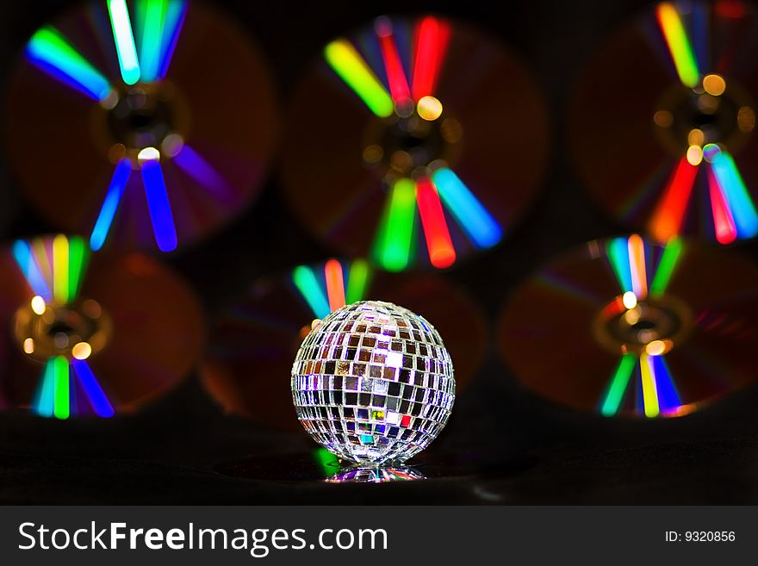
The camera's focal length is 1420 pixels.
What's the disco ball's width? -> Approx. 5.5 centimeters.
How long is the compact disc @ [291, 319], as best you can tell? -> Approx. 11.9 centimeters.
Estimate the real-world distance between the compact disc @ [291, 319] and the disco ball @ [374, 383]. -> Approx. 15.6 centimeters.
